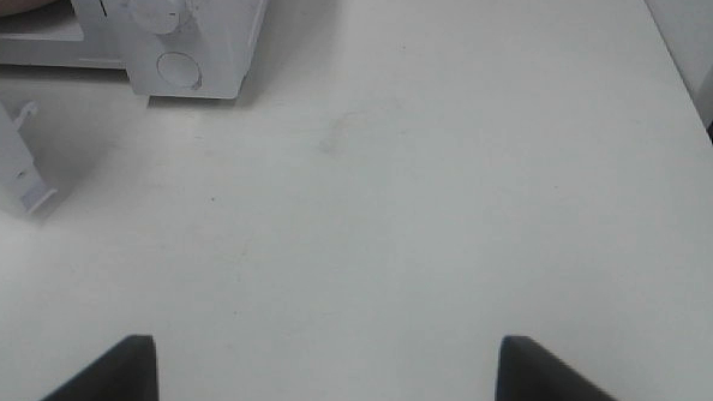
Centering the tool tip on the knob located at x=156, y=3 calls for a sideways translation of 12 centimeters to the left.
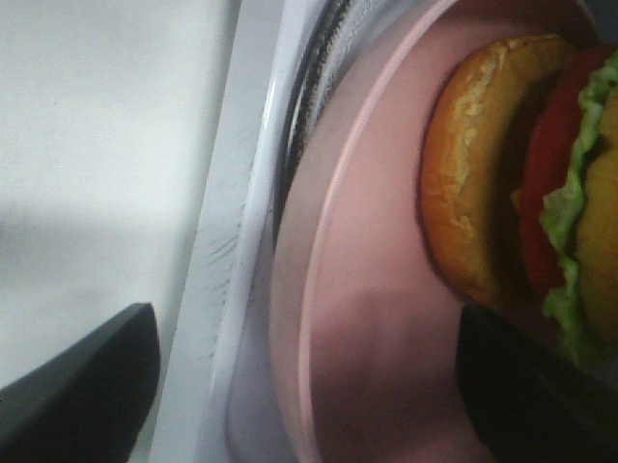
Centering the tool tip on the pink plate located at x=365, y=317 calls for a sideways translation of 2 centimeters to the right.
